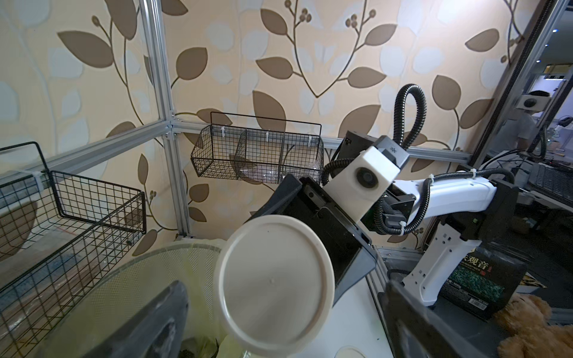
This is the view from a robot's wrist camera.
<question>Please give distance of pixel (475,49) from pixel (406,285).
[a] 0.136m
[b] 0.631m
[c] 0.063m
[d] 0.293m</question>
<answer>[b]</answer>
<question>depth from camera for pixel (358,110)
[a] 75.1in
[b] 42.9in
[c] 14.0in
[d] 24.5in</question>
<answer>[d]</answer>
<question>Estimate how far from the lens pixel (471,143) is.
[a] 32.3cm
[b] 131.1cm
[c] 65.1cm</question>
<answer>[c]</answer>
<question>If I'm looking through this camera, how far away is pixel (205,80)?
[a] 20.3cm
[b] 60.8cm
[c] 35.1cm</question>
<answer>[b]</answer>
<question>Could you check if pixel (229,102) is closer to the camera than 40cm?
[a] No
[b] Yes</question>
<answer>[a]</answer>
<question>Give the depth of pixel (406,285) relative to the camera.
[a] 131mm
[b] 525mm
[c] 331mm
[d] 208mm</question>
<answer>[b]</answer>
